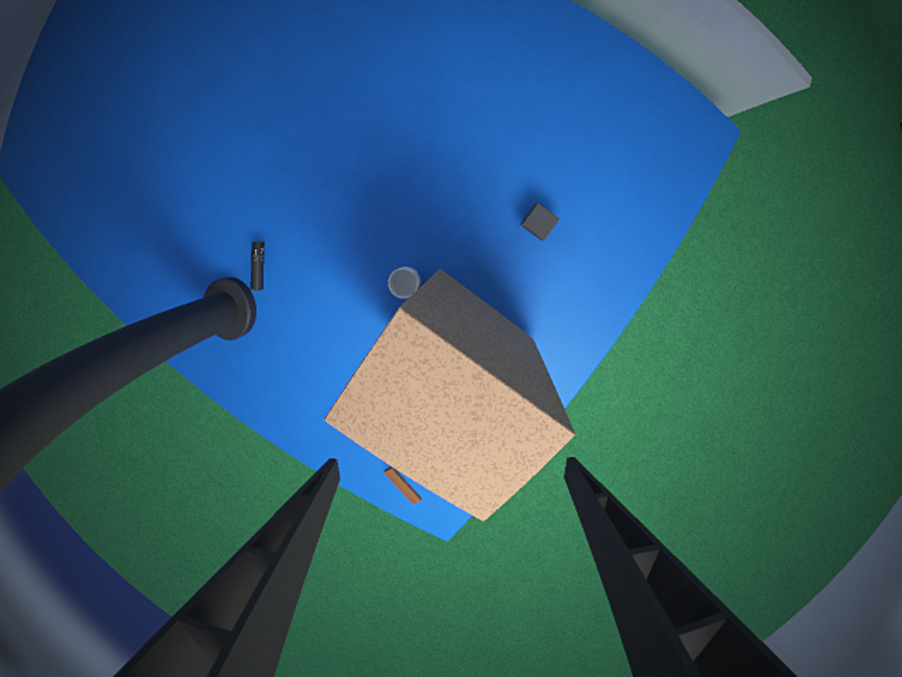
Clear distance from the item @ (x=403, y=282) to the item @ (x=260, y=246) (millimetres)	179
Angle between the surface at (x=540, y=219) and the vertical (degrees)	90
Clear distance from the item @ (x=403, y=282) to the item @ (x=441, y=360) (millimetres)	7
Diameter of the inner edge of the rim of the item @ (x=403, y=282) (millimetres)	32
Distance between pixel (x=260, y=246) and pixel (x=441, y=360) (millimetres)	348
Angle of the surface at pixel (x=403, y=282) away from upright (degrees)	89
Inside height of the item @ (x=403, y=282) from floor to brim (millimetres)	15
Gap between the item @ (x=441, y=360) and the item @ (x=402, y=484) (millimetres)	173
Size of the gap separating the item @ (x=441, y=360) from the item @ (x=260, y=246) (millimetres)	192
